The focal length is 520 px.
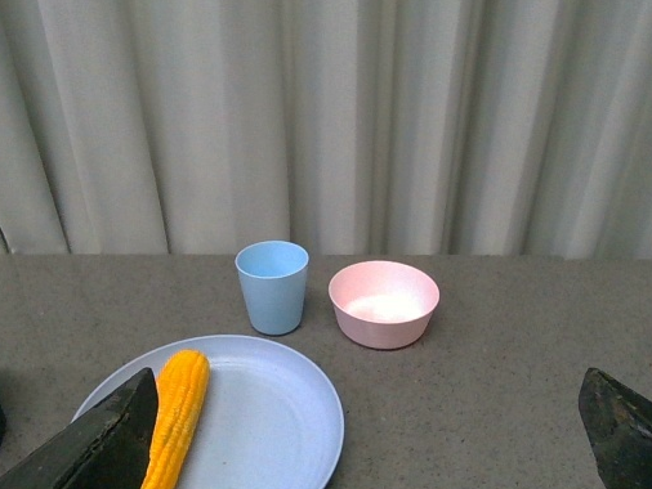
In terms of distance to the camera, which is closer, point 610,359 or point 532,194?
point 610,359

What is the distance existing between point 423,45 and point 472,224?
251 millimetres

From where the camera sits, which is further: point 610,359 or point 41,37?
point 41,37

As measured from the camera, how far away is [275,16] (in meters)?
0.582

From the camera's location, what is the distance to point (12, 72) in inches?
23.61

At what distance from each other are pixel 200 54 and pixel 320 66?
0.137 metres

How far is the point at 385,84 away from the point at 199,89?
22.4 cm

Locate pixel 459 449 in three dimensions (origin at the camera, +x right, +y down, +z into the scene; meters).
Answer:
(0.110, 0.170, 0.419)

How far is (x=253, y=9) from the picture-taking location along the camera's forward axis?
566 mm

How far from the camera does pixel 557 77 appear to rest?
627 mm

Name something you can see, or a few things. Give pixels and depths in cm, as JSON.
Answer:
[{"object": "plate", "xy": [264, 440], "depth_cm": 42.3}]

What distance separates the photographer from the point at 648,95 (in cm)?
62.6

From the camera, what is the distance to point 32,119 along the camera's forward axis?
25.06 inches

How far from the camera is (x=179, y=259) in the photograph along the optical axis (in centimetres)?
69.9

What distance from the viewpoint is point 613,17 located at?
59.3cm

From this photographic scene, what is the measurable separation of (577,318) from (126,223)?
0.573 m

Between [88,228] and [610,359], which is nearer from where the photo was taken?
[610,359]

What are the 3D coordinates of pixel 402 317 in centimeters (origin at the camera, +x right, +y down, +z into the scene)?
(8.6, 8.2, 57.8)
